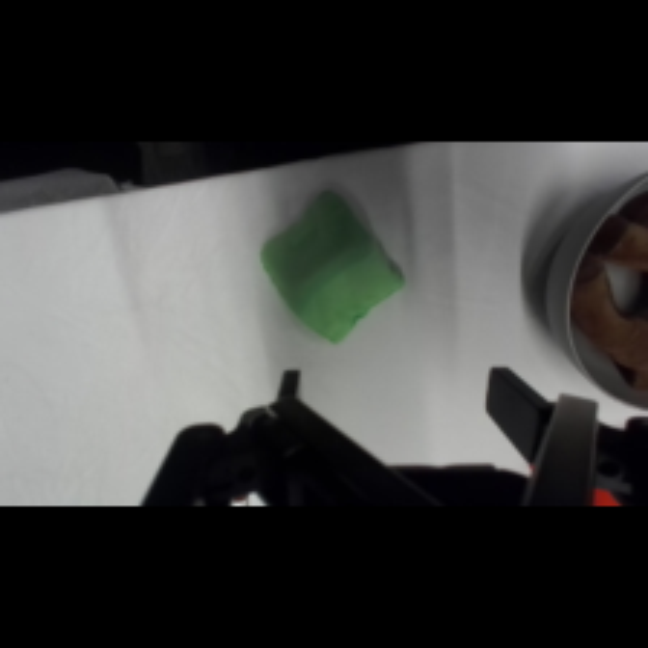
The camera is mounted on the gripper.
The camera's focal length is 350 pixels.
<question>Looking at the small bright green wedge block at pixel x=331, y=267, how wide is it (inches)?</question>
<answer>The small bright green wedge block at pixel x=331, y=267: about 3 inches.</answer>
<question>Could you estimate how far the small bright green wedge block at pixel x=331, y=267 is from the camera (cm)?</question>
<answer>Close to 26 centimeters.</answer>
